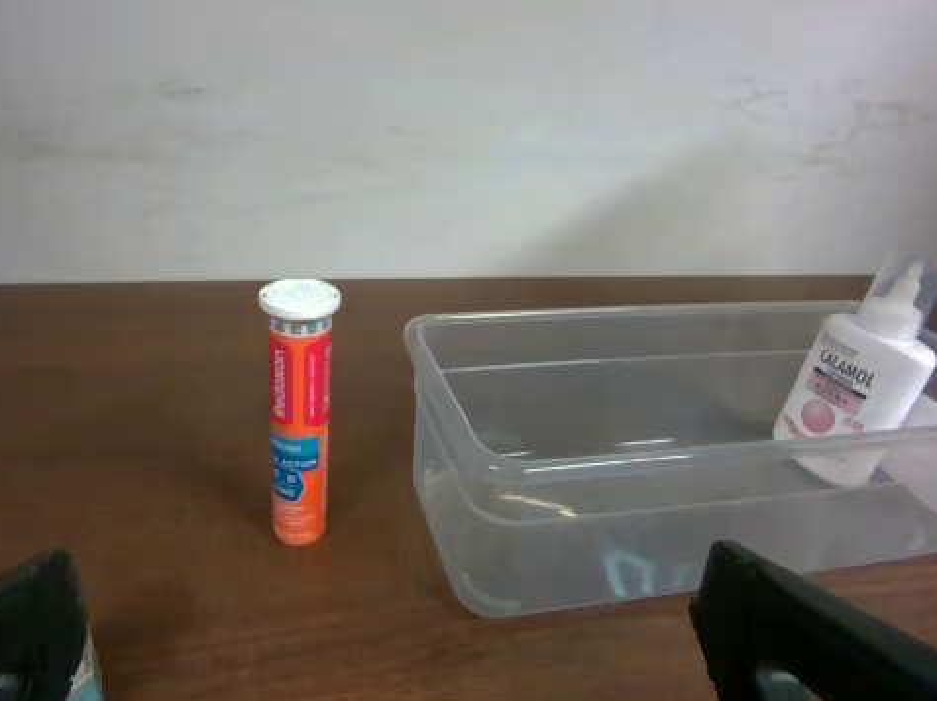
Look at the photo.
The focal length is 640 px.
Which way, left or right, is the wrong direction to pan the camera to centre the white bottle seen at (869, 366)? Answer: left
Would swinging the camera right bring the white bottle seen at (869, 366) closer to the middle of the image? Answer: yes
